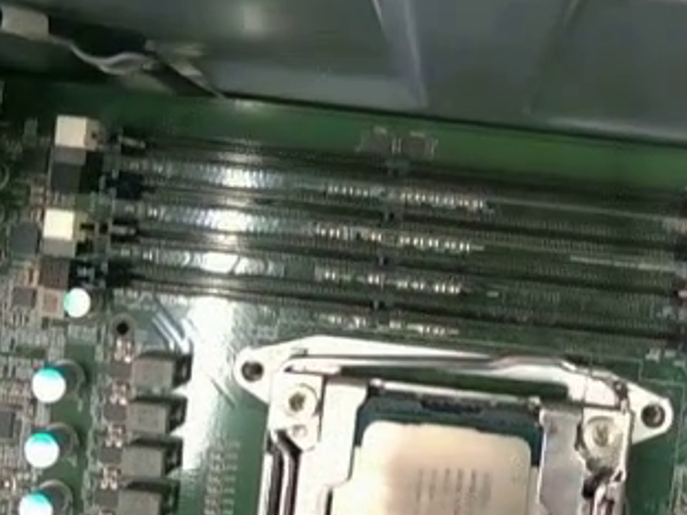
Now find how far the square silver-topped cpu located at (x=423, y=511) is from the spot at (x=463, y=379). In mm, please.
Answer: 31
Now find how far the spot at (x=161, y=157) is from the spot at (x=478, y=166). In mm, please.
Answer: 75
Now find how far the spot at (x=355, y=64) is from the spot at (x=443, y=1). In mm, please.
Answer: 59
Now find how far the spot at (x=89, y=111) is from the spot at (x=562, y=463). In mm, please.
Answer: 140
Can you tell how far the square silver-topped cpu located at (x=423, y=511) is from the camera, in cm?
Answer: 19.9
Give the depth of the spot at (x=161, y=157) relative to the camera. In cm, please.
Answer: 21.2
